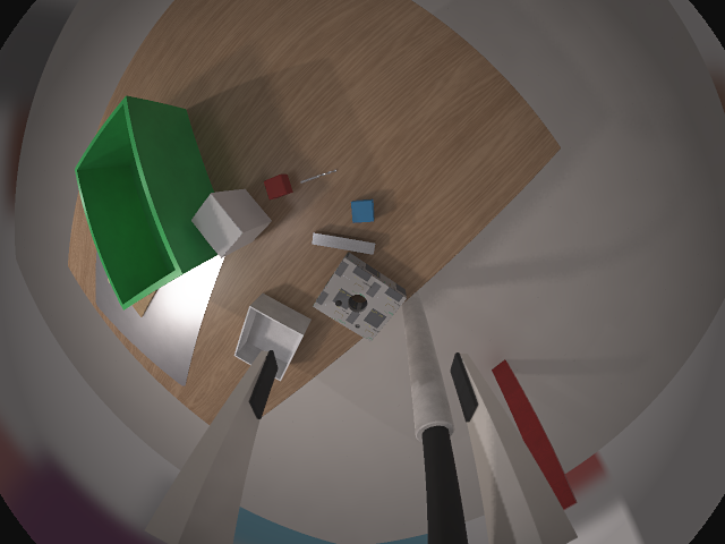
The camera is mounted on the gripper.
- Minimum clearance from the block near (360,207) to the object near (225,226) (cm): 12.9
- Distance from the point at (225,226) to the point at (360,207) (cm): 17.9
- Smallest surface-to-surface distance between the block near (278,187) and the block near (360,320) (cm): 12.3
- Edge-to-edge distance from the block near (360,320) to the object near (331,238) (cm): 0.8
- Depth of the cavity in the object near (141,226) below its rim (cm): 13.4
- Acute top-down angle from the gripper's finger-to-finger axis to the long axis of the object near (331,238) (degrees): 9
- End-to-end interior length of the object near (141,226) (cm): 25.7
